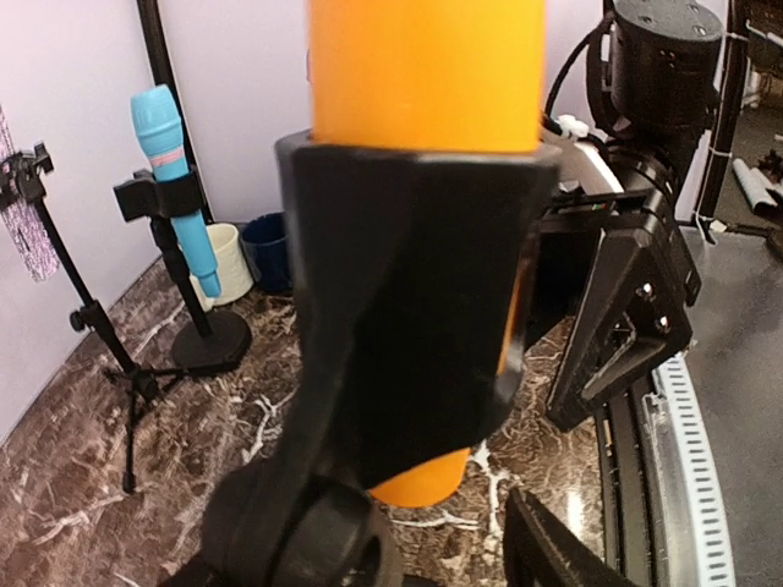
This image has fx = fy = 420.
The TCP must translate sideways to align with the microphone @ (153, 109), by 203 millimeters to the left.
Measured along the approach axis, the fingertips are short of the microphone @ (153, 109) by 281 millimeters.
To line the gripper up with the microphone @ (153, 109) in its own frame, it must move 111 millimeters up.
